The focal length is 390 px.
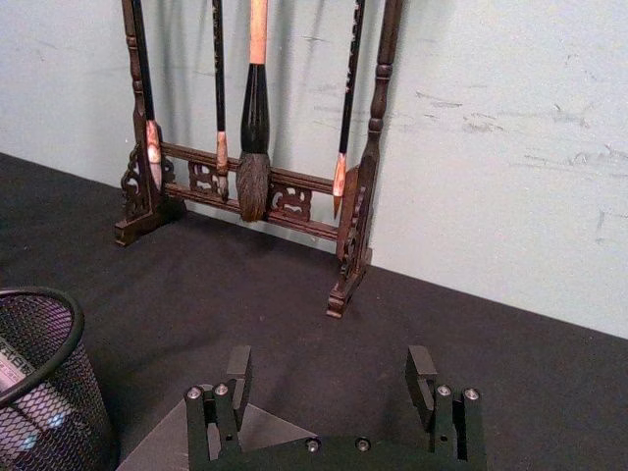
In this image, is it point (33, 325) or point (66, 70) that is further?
point (66, 70)

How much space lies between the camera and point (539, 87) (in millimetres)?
291

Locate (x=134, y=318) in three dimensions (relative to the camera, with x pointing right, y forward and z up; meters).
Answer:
(-0.149, 0.325, -0.070)

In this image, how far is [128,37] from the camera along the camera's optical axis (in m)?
0.36

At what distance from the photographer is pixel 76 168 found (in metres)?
0.59

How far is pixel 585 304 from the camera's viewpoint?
34.1cm

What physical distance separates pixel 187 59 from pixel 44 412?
37.5 centimetres

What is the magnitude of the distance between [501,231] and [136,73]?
37.3 centimetres

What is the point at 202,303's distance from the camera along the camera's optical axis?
348 millimetres

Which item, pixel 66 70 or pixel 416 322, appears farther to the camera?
pixel 66 70

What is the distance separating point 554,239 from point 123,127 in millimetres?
519

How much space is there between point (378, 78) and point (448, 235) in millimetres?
166

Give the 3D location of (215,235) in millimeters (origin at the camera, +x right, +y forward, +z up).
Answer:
(-113, 456, 1)

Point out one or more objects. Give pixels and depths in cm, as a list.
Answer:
- holder (44,413): 16.2 cm

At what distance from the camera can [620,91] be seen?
0.27 m

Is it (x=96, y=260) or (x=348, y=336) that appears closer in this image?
(x=348, y=336)

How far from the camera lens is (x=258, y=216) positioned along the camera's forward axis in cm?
36.8

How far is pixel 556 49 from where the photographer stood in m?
0.28
